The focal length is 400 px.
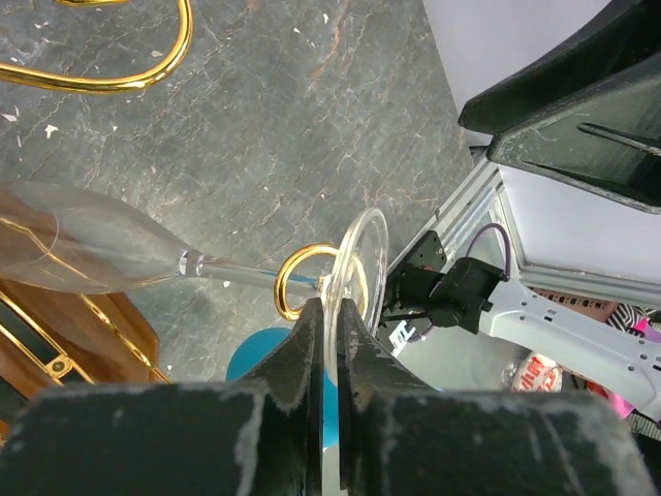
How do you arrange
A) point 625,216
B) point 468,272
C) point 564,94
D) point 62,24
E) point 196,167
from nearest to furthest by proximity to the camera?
point 564,94, point 62,24, point 196,167, point 468,272, point 625,216

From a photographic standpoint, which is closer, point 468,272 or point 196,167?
point 196,167

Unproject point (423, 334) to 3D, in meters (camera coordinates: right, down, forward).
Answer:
(0.140, 0.140, 0.650)

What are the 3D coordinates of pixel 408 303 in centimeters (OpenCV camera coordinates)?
(10.1, 7.9, 56.9)

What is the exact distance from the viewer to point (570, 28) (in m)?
0.519

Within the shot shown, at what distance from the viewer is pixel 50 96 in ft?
1.012

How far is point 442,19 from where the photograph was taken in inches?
24.18

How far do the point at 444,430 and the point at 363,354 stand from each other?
59mm

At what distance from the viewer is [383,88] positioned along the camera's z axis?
1.765 feet

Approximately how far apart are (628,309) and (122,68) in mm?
861

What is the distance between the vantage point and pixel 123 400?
0.110 feet

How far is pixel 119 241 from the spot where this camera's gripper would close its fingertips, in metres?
0.101

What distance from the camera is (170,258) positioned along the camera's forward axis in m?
0.177

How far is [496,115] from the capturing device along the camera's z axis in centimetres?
19.7

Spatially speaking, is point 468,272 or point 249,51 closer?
point 249,51

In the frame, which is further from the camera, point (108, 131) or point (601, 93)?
point (108, 131)

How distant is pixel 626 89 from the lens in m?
0.152

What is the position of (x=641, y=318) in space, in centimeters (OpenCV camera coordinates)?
(57.1, 13.4, 74.6)

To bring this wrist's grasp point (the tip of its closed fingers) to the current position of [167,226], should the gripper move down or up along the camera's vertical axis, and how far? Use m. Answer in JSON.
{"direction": "up", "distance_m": 0.038}

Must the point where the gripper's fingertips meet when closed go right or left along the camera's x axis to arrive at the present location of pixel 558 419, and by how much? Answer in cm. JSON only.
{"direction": "right", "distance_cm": 2.0}

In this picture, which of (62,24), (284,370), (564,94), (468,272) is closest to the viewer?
(284,370)

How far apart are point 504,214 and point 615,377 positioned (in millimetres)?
422

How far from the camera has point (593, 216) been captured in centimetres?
68.7

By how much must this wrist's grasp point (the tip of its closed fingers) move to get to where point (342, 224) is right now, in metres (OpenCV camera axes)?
(0.009, -0.048, 0.370)

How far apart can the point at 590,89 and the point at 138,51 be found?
13.62 inches

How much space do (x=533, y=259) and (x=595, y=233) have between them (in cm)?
15.8
